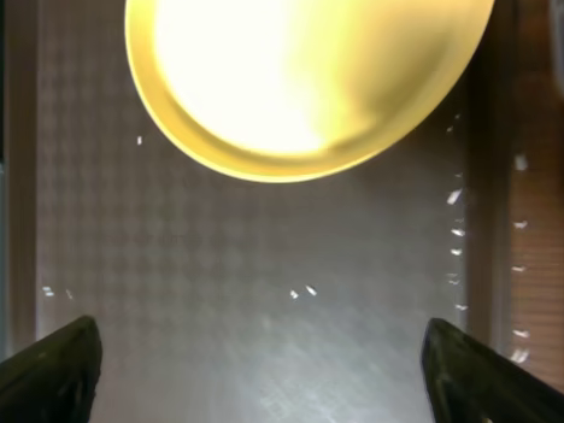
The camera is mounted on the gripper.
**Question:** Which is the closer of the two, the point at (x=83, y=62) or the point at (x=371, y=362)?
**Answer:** the point at (x=371, y=362)

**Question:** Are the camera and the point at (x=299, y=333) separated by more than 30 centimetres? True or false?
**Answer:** false

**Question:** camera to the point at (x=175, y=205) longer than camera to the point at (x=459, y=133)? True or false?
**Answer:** true

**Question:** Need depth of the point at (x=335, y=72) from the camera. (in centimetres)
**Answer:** 19.8 centimetres

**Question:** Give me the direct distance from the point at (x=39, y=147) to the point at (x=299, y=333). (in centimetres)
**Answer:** 21.7 centimetres

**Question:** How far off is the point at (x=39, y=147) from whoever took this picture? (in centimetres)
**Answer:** 26.2 centimetres

